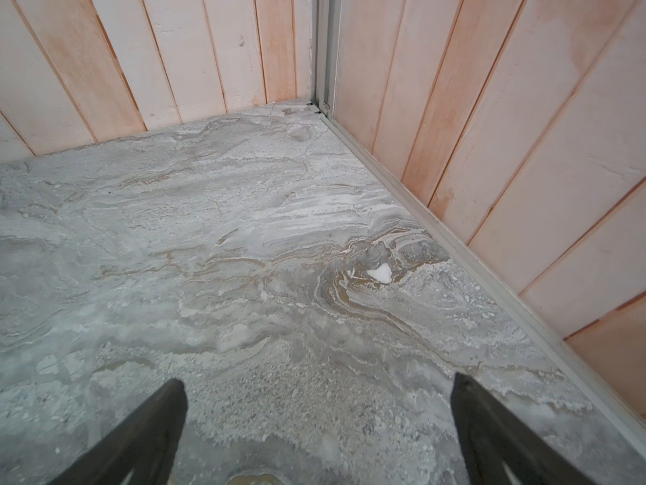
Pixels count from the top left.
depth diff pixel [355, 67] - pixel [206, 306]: 0.184 meters
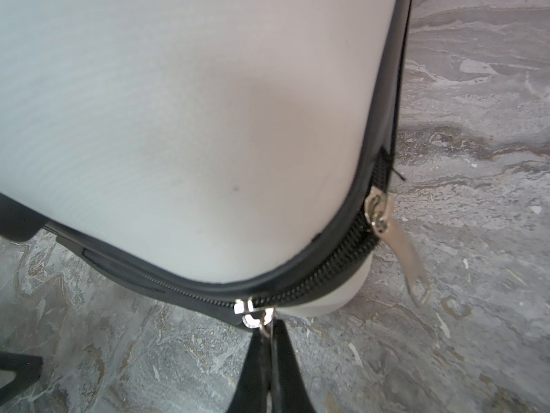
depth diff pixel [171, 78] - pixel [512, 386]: -0.083 meters
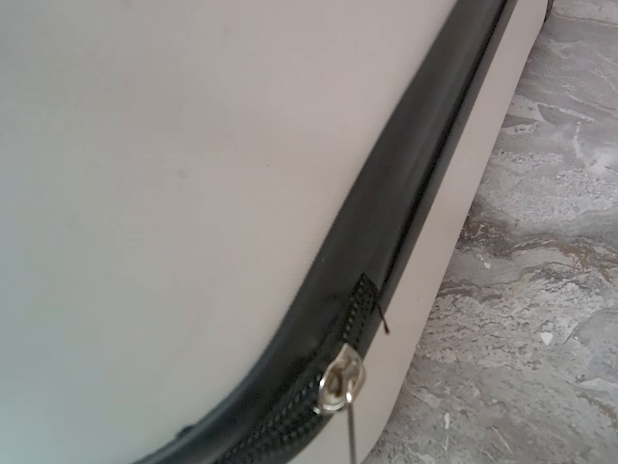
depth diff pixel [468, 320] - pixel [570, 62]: -0.091 meters
